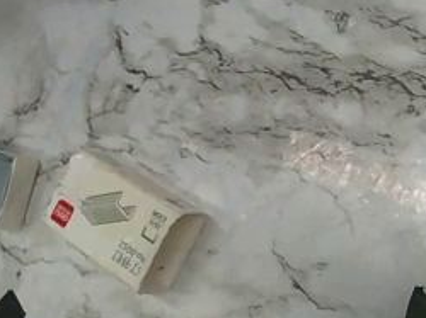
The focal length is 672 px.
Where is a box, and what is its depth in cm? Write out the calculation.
Location: (116, 220)
Edges: (96, 263), (147, 178)
Apparent span = √((147 − 96)² + (263 − 178)²) = 99 px
True span ≈ 3.4 cm
Distance = focal length × true span ÷ apparent span = 672 × 3.4 ÷ 99 = 23.1 cm
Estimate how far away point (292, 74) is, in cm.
22.4
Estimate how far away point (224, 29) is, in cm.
23.9
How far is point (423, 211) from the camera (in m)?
0.198
